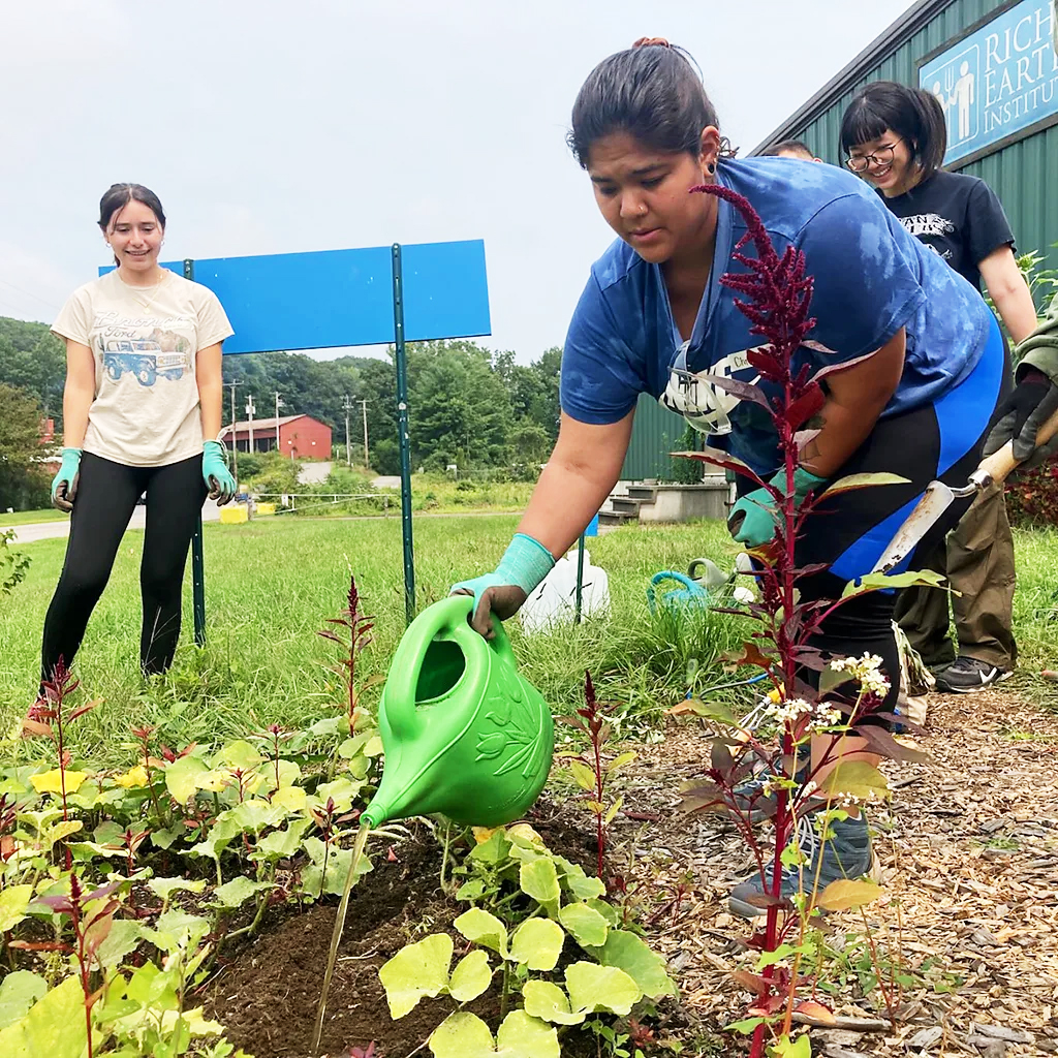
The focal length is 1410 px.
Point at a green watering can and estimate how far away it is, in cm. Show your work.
Location: (458, 724)
Edges: (449, 598), (467, 825)
Span in the image = sqrt((467 - 449)^2 + (825 - 598)^2) = 228 px
Real span: about 30.1 cm
Depth = focal length * real span / span in the image = 1410 * 30.1 / 228 = 186.1 cm
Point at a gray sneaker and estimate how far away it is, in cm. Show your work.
Location: (803, 875)
Edges: (729, 907), (870, 833)
Span in the image = sqrt((870 - 729)^2 + (907 - 833)^2) = 159 px
Real span: about 23.3 cm
Depth = focal length * real span / span in the image = 1410 * 23.3 / 159 = 206.6 cm
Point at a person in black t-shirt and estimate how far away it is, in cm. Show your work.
Location: (985, 255)
Edges: (918, 90), (981, 687)
Span in the image = sqrt((981 - 918)^2 + (687 - 90)^2) = 600 px
Real span: about 129.5 cm
Depth = focal length * real span / span in the image = 1410 * 129.5 / 600 = 304.3 cm
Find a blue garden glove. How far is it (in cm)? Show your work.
Location: (507, 583)
Edges: (470, 622), (542, 545)
Span in the image = sqrt((542 - 470)^2 + (622 - 545)^2) = 105 px
Real span: about 16.1 cm
Depth = focal length * real span / span in the image = 1410 * 16.1 / 105 = 216.2 cm
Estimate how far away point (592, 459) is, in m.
2.296
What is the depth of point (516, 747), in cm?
190.9
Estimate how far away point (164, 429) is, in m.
3.271
